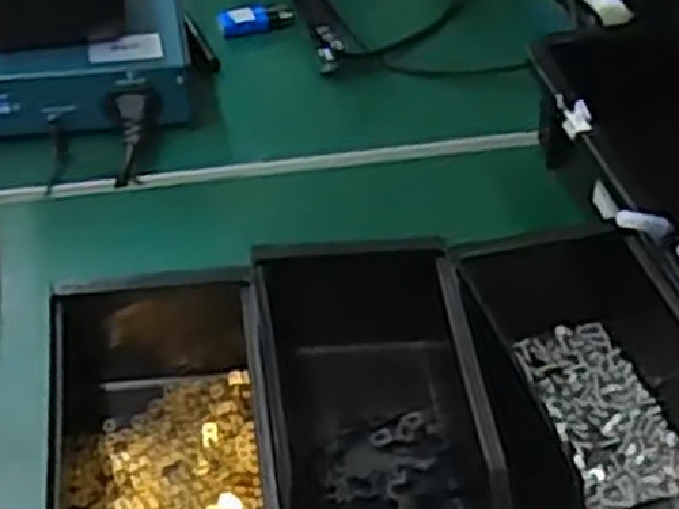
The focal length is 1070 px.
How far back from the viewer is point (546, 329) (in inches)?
25.71

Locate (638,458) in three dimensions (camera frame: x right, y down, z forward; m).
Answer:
(0.152, 0.104, 0.574)

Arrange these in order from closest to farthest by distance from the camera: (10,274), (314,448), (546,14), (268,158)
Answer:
(314,448)
(10,274)
(268,158)
(546,14)

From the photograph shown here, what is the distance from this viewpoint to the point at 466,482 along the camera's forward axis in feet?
1.791

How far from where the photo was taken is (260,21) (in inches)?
33.54

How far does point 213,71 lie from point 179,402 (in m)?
0.319

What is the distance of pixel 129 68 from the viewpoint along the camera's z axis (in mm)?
716

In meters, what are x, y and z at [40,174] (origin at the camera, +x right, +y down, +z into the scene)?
(-0.212, -0.056, 0.743)

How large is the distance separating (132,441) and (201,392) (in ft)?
0.157

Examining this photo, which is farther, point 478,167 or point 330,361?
point 478,167

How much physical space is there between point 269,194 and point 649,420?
10.82 inches

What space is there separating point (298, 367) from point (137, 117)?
22.3 cm

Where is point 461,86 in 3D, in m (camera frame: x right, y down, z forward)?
(0.090, -0.126, 0.804)

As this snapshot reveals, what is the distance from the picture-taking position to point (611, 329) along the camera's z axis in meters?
0.633

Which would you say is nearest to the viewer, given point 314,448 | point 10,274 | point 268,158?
point 314,448

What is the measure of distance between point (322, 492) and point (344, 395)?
6.3 cm

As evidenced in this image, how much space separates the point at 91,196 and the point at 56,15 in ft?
0.437

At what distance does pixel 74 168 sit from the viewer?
2.411 feet

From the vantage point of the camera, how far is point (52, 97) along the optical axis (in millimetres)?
718

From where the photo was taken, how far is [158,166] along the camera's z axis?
72.4 cm

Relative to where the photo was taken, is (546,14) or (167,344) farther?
(546,14)

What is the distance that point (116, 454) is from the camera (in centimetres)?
55.6
